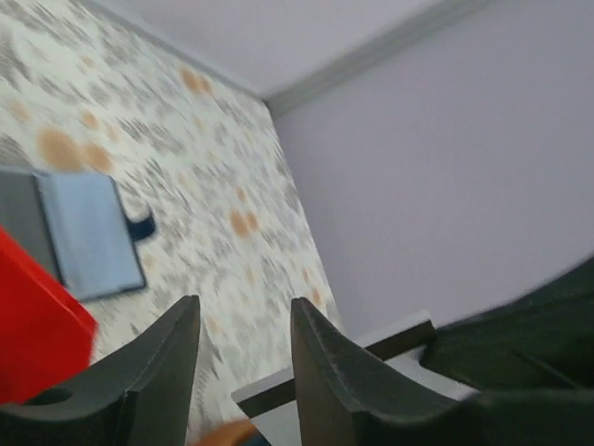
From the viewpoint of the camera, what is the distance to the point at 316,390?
9.3cm

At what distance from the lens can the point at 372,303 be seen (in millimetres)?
823

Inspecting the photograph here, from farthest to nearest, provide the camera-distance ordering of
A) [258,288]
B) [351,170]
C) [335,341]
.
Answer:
[351,170]
[258,288]
[335,341]

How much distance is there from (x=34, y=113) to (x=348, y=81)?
60.6cm

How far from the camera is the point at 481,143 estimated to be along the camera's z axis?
0.78 m

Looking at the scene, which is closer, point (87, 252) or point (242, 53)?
point (87, 252)

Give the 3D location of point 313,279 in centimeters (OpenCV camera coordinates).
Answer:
(2.5, 9.0, 75.8)

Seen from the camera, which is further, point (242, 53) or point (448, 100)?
point (448, 100)

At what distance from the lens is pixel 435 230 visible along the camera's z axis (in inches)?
31.27

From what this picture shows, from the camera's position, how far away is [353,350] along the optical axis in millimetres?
98

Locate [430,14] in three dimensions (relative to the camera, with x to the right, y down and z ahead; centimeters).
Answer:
(21.1, -33.1, 79.2)

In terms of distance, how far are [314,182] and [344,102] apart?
0.15 meters

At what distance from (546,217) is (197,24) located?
56.9 centimetres

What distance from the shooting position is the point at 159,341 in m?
0.10

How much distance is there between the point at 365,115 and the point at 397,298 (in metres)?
0.32

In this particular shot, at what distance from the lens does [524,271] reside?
0.74m

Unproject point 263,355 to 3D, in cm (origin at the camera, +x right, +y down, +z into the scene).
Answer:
(-3.9, 15.1, 53.5)

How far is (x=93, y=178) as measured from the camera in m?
0.39

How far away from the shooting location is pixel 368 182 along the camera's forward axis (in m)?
0.84

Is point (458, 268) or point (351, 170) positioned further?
point (351, 170)

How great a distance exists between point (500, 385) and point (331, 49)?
677 mm

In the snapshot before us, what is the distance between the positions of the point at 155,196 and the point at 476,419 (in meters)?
0.46

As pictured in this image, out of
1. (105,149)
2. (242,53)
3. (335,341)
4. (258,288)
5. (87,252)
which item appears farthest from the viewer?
(242,53)
